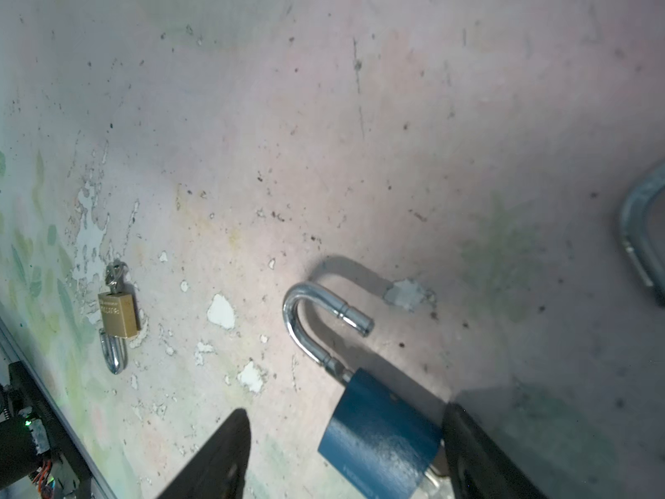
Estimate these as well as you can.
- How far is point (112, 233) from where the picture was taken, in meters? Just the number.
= 0.201
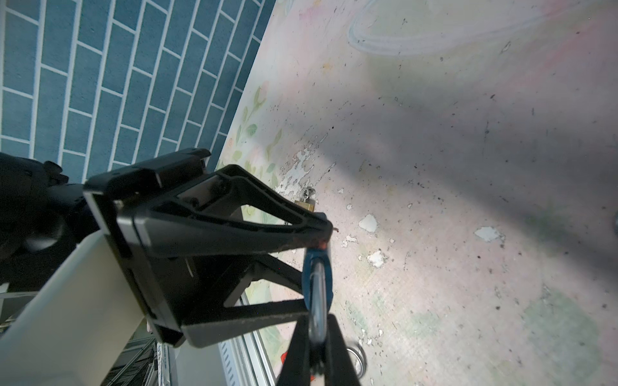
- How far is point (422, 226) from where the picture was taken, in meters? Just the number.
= 0.195
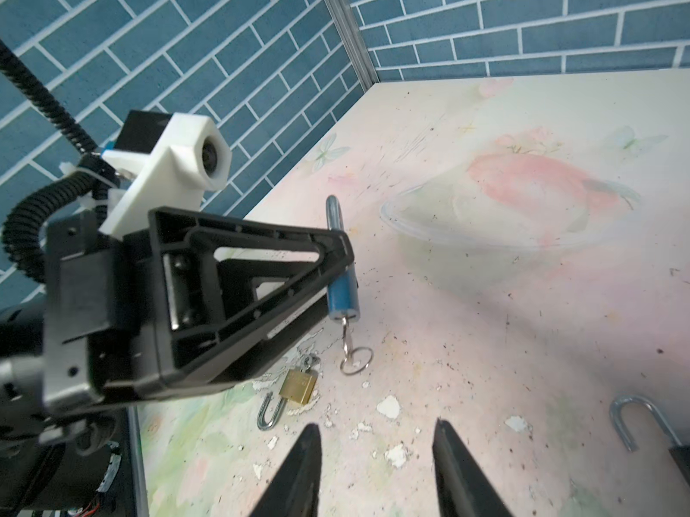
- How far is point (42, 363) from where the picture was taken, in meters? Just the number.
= 0.119
